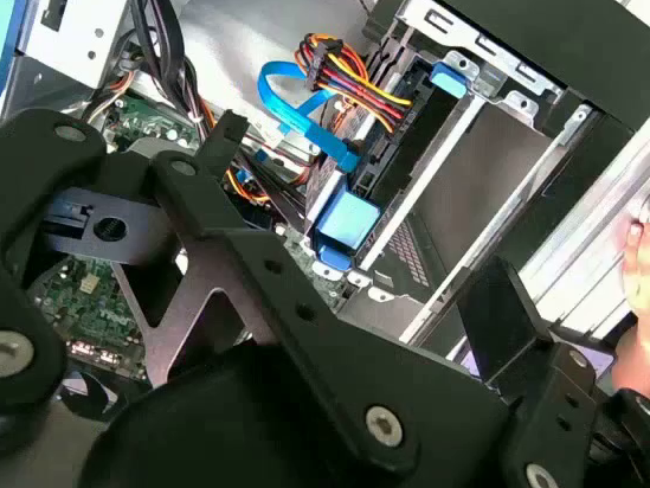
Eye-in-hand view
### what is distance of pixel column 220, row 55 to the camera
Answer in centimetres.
around 31.3 cm

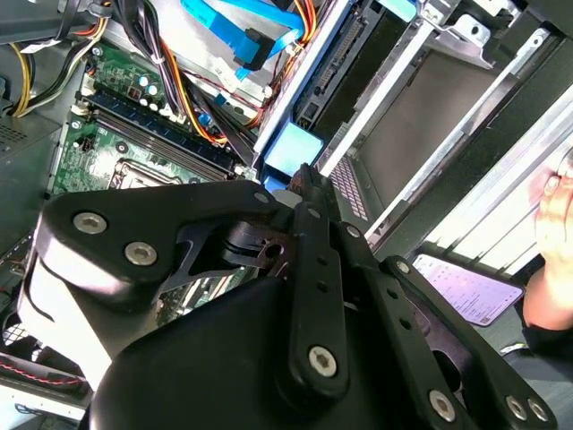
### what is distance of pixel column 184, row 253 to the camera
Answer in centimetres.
around 9.9 cm

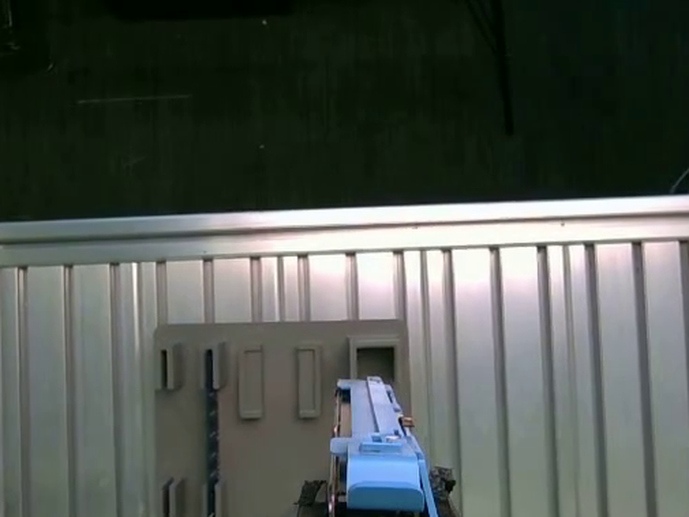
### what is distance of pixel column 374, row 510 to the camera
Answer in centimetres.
around 12.8 cm

